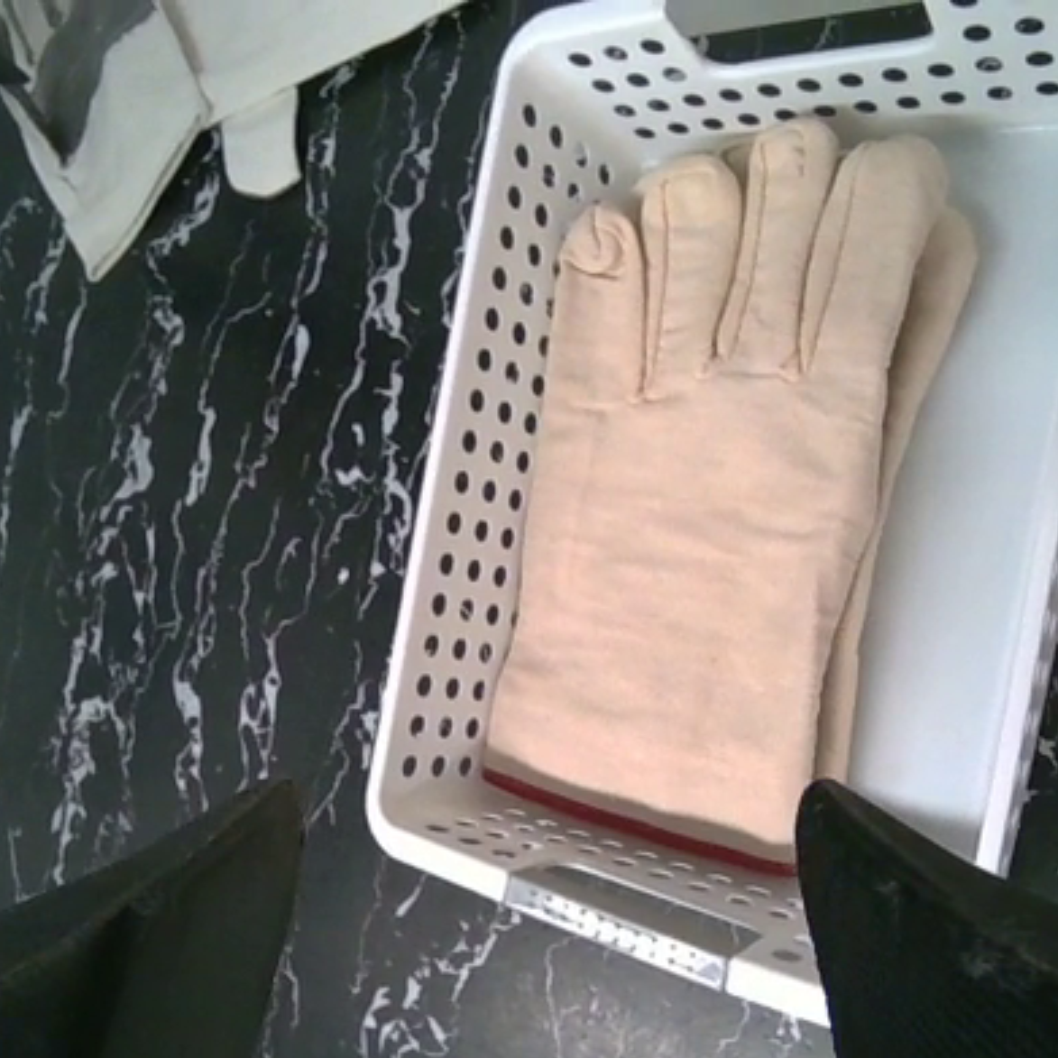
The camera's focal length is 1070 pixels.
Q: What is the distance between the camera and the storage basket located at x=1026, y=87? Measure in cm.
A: 32.5 centimeters
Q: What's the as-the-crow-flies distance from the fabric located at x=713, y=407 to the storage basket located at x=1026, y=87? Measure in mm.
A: 135 millimeters
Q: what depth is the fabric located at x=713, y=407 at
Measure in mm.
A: 360 millimeters
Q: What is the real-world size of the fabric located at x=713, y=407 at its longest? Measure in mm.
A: 242 millimeters
